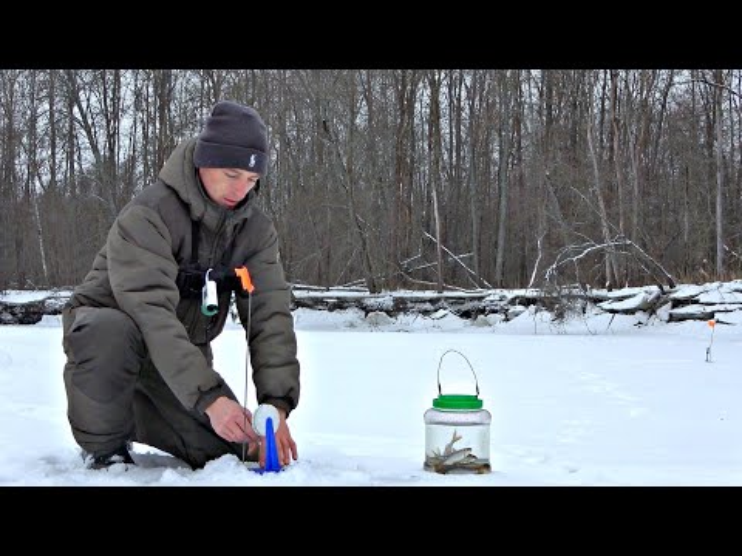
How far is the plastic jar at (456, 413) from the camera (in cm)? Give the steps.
Edges: (456, 349), (455, 473)
Real size: about 32.8 cm
Size in the image = sqrt((456 - 455)^2 + (473 - 349)^2) = 124 px
Focal length: about 860 px
Distance from the camera = focal length * real size / size in the image = 860 * 32.8 / 124 = 227.5 cm
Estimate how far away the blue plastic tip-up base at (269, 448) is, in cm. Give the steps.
Edges: (271, 417), (261, 473)
Real size: about 13.5 cm
Size in the image = sqrt((271 - 261)^2 + (473 - 417)^2) = 57 px
Distance from the camera = focal length * real size / size in the image = 860 * 13.5 / 57 = 203.7 cm
